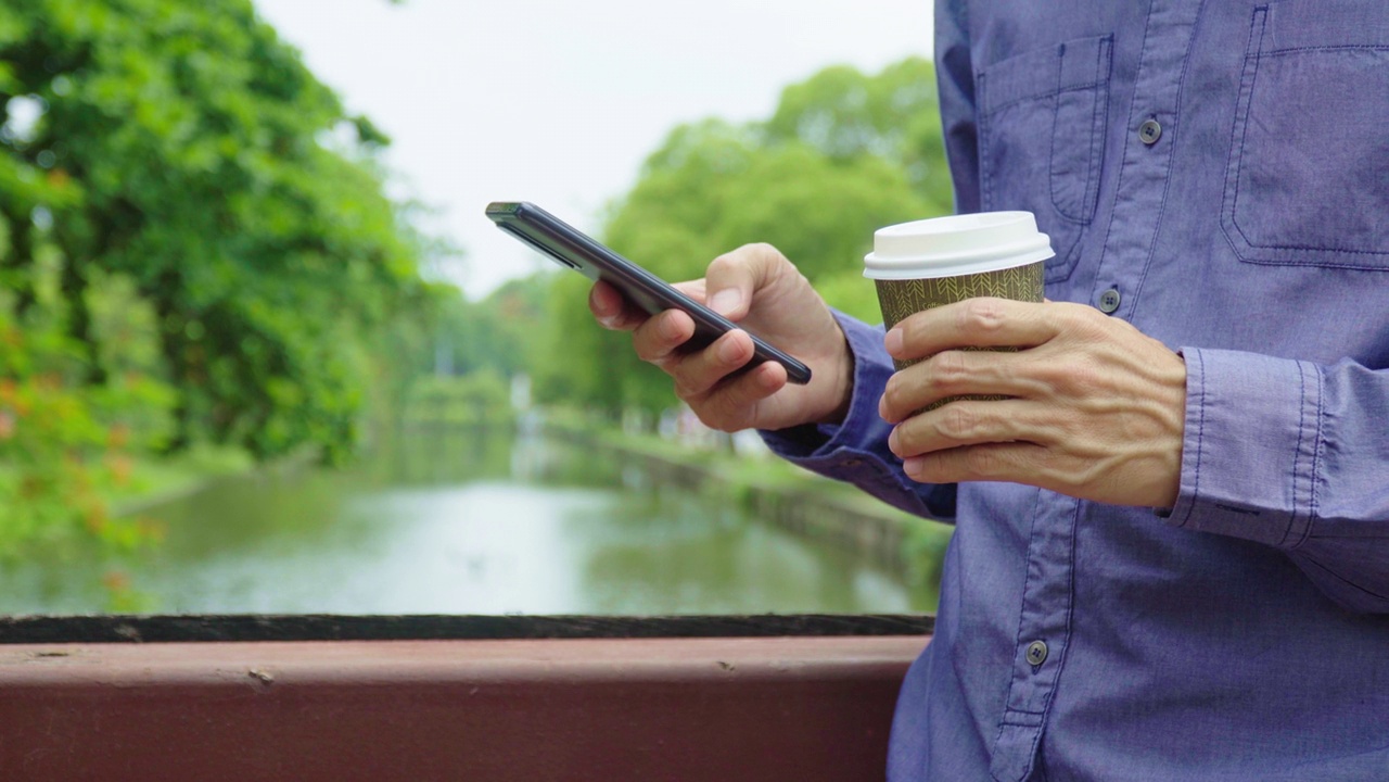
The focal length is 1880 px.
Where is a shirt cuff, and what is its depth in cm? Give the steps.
Pixel: (1249, 446)
Edges: (1249, 354), (1249, 539)
Span in pixels = 539 - 354 = 185 px
Actual span ≈ 7.7 cm
Distance = focal length * actual span / span in pixels = 1880 * 7.7 / 185 = 78.2 cm
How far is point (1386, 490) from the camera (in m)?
0.781
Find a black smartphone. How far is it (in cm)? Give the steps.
Pixel: (624, 278)
Edges: (491, 203), (807, 379)
Span in pixels = sqrt((807 - 491)^2 + (379 - 203)^2) = 362 px
Actual span ≈ 17.5 cm
Distance = focal length * actual span / span in pixels = 1880 * 17.5 / 362 = 90.9 cm
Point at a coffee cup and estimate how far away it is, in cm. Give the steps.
Pixel: (956, 263)
Edges: (864, 276), (1050, 243)
Span in pixels = sqrt((1050 - 864)^2 + (276 - 243)^2) = 189 px
Actual span ≈ 7.9 cm
Distance = focal length * actual span / span in pixels = 1880 * 7.9 / 189 = 78.6 cm
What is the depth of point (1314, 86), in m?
0.854
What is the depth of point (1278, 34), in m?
0.867
